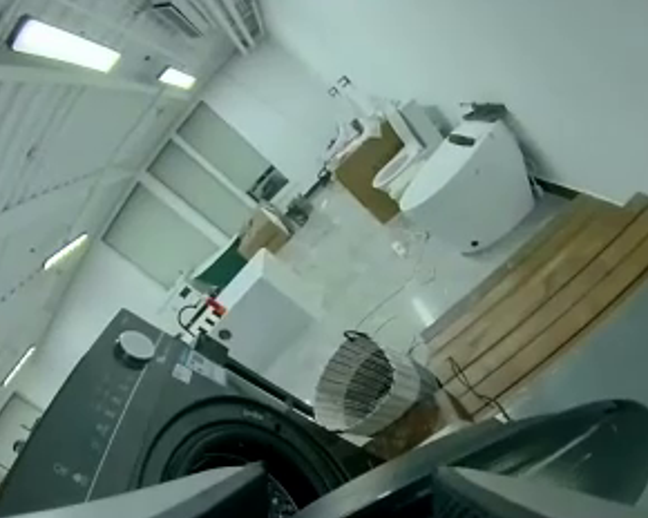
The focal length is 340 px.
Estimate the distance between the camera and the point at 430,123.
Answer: 2.48 m.
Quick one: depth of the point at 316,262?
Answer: 4.19 m.
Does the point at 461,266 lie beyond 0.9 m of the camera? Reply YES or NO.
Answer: YES.
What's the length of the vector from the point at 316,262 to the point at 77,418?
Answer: 3.83 m.
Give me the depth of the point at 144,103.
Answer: 4.79 m.
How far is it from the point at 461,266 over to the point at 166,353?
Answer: 1.77 m.
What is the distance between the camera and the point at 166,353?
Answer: 0.61 m.
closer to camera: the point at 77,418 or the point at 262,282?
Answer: The point at 77,418.
